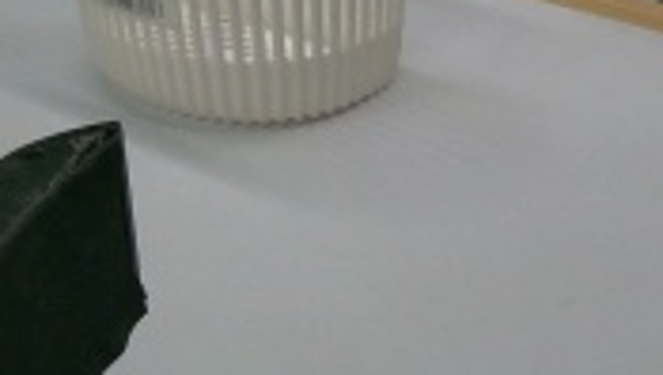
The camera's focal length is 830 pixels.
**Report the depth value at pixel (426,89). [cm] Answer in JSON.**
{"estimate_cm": 36.8}

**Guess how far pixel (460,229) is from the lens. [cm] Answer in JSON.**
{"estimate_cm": 28.4}

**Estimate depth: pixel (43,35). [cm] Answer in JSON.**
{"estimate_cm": 42.3}

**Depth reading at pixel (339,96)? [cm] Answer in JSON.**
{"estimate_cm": 34.4}

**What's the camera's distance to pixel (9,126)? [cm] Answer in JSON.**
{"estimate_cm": 34.8}

